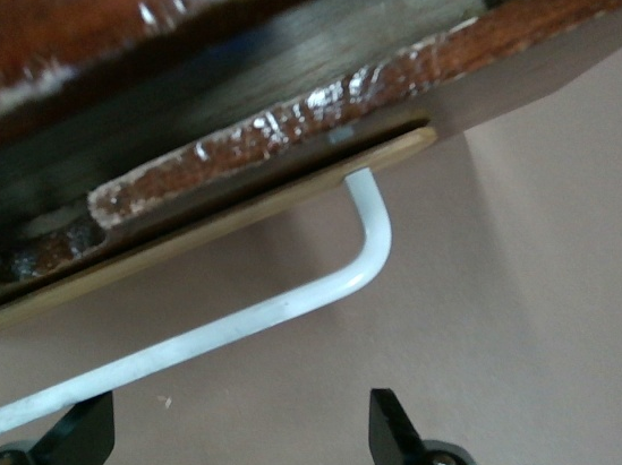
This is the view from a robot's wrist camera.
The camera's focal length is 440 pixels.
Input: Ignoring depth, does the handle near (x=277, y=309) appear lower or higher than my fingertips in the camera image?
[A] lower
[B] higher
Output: B
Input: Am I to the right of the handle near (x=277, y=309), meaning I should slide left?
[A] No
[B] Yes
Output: A
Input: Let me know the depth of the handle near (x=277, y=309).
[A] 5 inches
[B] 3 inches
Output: A
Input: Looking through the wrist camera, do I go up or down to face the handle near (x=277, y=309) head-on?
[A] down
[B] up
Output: B
